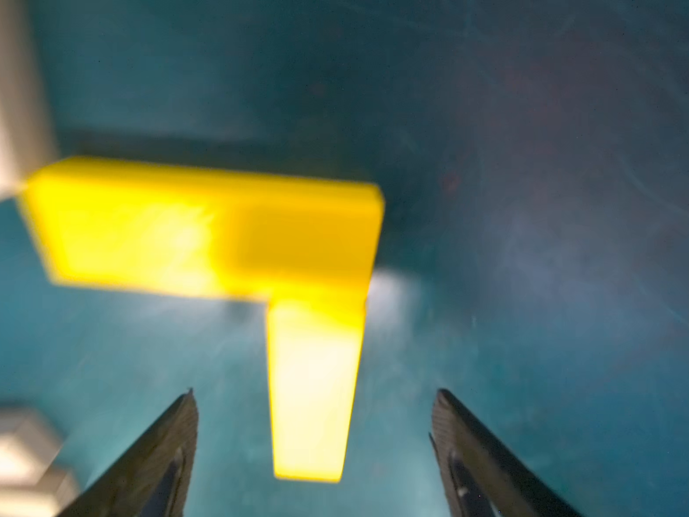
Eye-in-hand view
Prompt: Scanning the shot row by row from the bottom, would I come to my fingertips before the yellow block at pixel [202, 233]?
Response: Yes.

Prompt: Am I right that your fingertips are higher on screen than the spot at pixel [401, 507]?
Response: Yes.

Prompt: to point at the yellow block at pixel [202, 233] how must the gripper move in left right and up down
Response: Needs 3 centimeters to the left and 6 centimeters up to point at the yellow block at pixel [202, 233].

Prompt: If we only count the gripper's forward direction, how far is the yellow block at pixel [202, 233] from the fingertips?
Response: About 1 centimeter, forward only.

